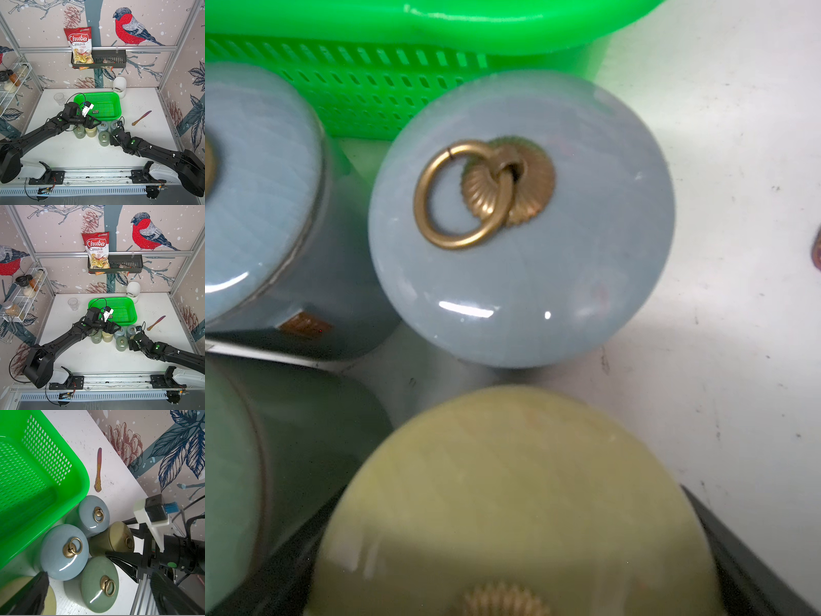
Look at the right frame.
As viewed from the wrist camera, by how much is the tea canister near (516,480) above or below the gripper's line? -> up: 3 cm
